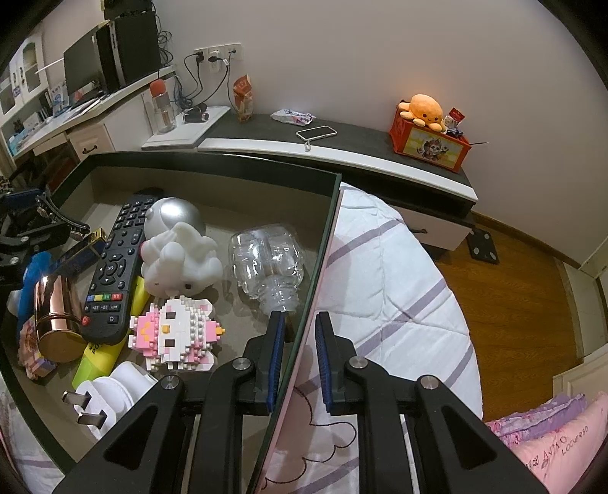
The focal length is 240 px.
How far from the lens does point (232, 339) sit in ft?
0.427

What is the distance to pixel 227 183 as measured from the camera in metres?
0.167

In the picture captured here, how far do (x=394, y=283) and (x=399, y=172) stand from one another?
750 mm

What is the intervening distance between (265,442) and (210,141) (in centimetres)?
100.5

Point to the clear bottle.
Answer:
(268,258)

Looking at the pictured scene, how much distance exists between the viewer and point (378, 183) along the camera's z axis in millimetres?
829

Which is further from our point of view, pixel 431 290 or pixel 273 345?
pixel 431 290

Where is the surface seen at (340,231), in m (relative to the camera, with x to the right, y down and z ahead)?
(0.029, -0.012, 0.186)

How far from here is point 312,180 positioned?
15.2 cm

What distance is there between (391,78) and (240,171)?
3.362 feet

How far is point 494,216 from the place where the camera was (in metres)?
1.203

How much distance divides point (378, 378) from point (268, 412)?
0.038m

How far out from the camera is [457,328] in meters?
0.143

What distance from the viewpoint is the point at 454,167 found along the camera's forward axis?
2.776ft

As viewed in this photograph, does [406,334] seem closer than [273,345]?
No

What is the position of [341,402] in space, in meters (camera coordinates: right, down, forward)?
(0.012, 0.048, 0.061)

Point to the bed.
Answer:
[381,266]

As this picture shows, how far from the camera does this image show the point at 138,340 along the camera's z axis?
0.101 m

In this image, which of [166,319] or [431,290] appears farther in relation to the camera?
[431,290]
